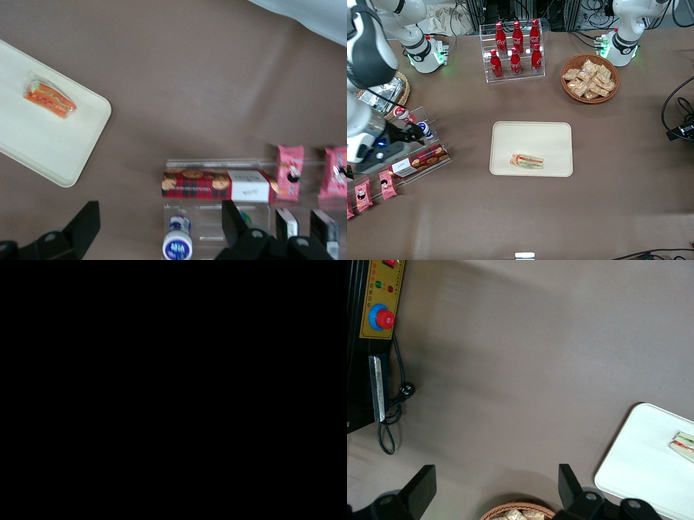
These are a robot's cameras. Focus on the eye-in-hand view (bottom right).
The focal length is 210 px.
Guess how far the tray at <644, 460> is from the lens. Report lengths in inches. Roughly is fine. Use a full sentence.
The tray at <644, 460> appears at a camera distance of 21 inches.

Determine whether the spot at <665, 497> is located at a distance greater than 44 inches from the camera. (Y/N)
N

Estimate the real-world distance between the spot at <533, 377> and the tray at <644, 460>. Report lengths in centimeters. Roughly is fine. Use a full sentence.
The spot at <533, 377> and the tray at <644, 460> sit about 35 centimeters from each other.

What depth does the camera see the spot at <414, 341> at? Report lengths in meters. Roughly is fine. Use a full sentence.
The camera sees the spot at <414, 341> at a depth of 0.50 meters.

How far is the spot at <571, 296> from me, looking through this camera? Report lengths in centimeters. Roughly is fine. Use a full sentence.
Looking through the camera, the spot at <571, 296> is about 47 centimeters away.

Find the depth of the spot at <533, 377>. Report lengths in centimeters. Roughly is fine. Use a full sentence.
The depth of the spot at <533, 377> is 51 centimeters.

